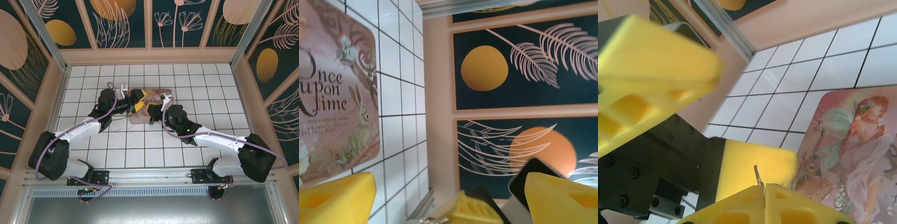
Give me the direct distance from the point at (715,97) to the pink illustrated tin box at (876,146).
A) 104.2cm
B) 57.8cm
C) 338.7cm
D) 187.9cm
B
Could you estimate how far the point at (715,97) is from the camera?
A) 73.8cm
B) 151.1cm
C) 36.0cm
A
is the point at (883,52) more distant from the lens than the pink illustrated tin box at (876,146)
A) Yes
B) No
A
Relative to the point at (896,158), how far back does the point at (894,78) sit?
A) 4.7cm
B) 2.6cm
C) 15.4cm
D) 8.5cm
C
If I'm looking through this camera, how far away is the point at (635,178)?
A) 12.7cm
B) 6.8cm
A
What is the distance between the camera and the point at (712,70)?
A) 7.8cm
B) 14.6cm
C) 4.1cm
A
